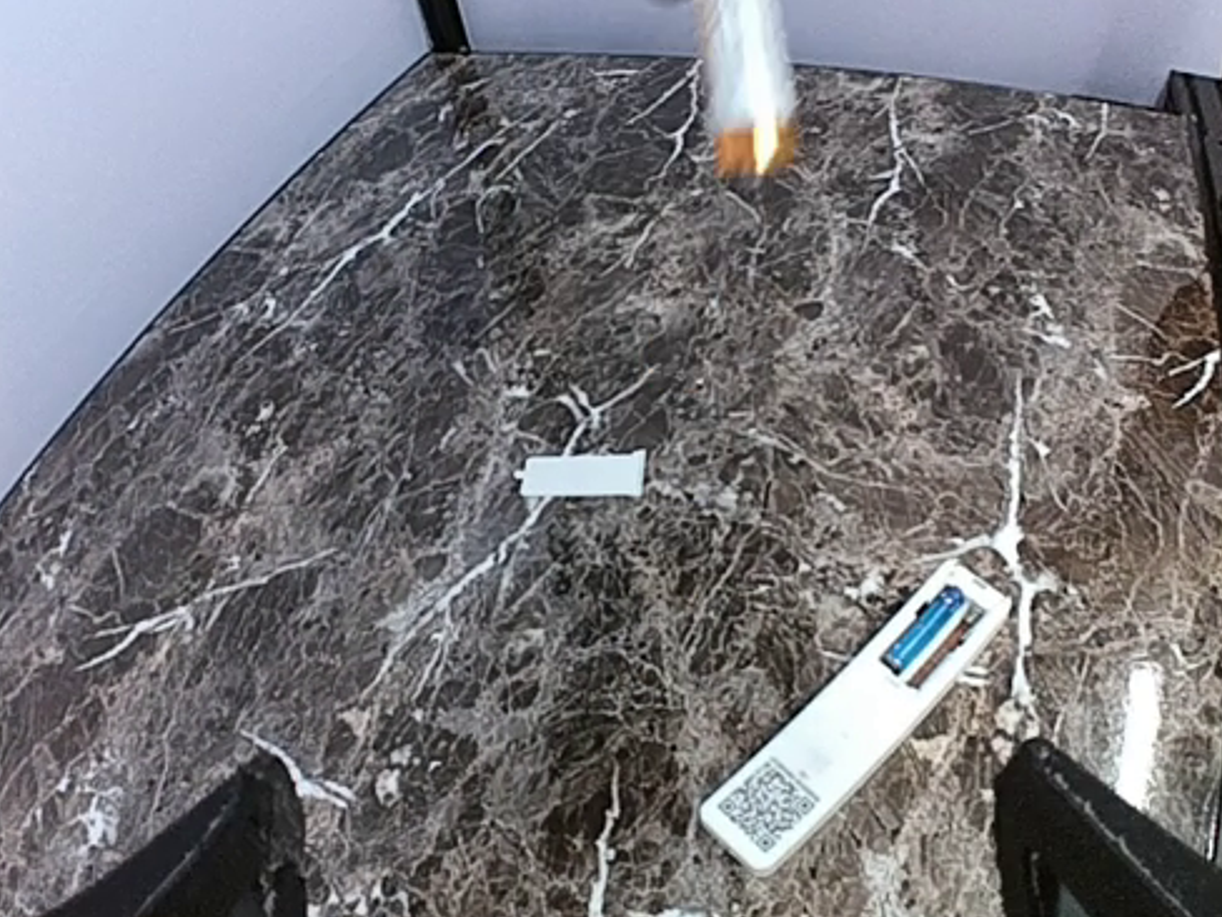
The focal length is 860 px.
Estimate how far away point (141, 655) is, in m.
0.382
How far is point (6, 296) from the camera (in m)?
0.490
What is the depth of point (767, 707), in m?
0.325
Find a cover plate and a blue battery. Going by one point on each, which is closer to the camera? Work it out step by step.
Cover plate: at (584, 477), depth ≈ 42.2 cm
Blue battery: at (930, 630), depth ≈ 31.5 cm
Comparison: 31.5 < 42.2
Closer to the camera: blue battery
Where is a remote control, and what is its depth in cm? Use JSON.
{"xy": [855, 720], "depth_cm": 29.5}
